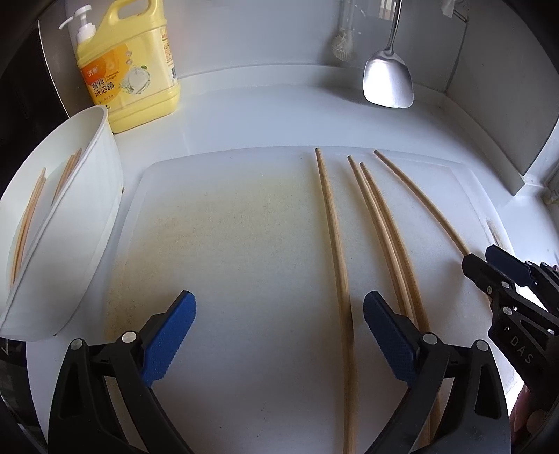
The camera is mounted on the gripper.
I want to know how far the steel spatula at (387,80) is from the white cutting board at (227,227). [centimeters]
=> 31.7
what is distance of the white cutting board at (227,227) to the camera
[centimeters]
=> 14.2
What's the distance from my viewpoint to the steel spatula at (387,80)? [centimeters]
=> 23.2
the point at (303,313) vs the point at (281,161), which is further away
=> point at (281,161)
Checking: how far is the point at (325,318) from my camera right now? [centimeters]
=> 11.2
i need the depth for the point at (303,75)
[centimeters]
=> 28.9
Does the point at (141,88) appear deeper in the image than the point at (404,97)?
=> nope
